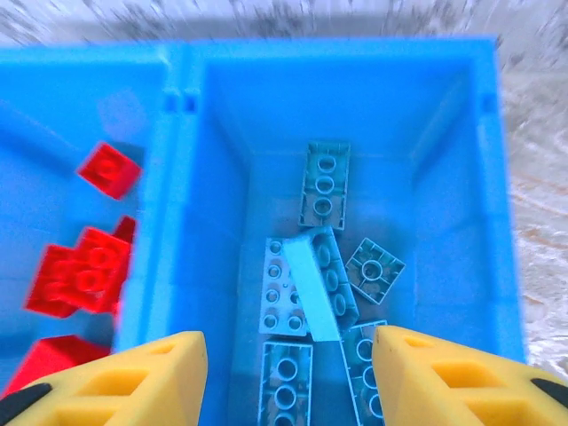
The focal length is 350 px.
How far is the spot at pixel (x=474, y=286) from where the picture was taken, in centimeters? 15.2 cm
I'd like to know which is nearer the camera: the bin at (x=355, y=98) or the spot at pixel (x=48, y=272). the bin at (x=355, y=98)
Say whether the spot at pixel (x=136, y=248) sits closer to the lens than the spot at pixel (x=415, y=257) does. (yes/no) yes
camera to the spot at pixel (x=87, y=117) distance pls
Report lengths in centimeters. 23.5 cm
How far is the spot at pixel (x=24, y=87) from me, looking through this camera, in centimeters? 20.5 cm
If I'm looking through this camera, how far away is the spot at pixel (x=308, y=188), in centimeters? 25.2 cm
Straight-line distance, the spot at pixel (x=136, y=248) to the bin at (x=355, y=98), in centimeters? 14.2 cm
